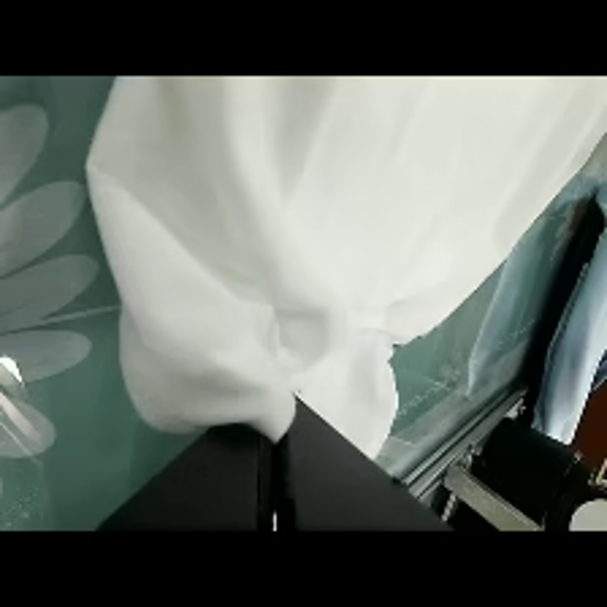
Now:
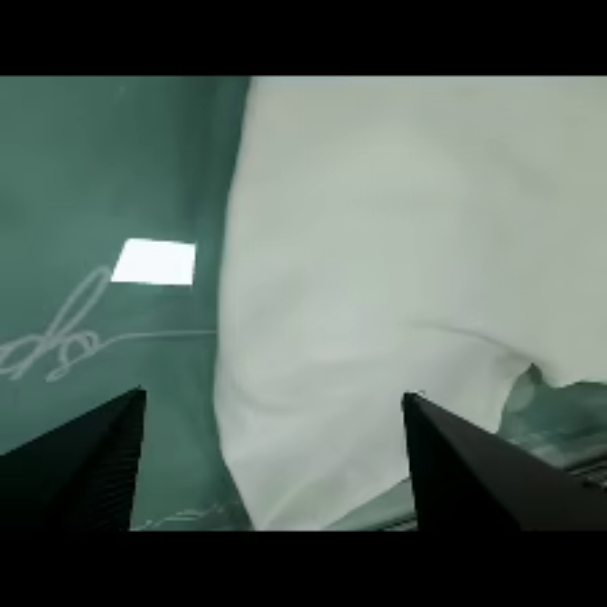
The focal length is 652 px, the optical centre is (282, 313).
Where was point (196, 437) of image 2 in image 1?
out of view
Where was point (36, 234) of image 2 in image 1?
out of view
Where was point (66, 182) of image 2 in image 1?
out of view
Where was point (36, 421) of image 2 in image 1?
out of view
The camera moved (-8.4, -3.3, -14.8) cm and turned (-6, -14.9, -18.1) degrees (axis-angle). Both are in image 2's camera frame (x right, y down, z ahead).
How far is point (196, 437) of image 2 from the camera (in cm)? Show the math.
Same point in image 1: out of view, so can't triangulate
Depth by eye ~ 29.2 cm
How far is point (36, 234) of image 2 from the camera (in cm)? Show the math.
Same point in image 1: out of view, so can't triangulate
Depth by eye ~ 19.0 cm
